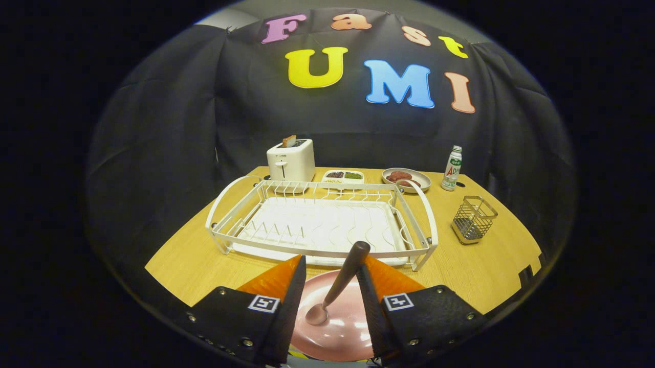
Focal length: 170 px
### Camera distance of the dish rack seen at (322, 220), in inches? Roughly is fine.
16in

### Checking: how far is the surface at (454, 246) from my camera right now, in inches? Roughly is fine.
11in

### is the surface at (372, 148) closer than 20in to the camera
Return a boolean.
false

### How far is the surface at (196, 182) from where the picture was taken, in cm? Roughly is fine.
69cm

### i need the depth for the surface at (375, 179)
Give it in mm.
682mm

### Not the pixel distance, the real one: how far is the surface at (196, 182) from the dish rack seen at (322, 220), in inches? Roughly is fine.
31in

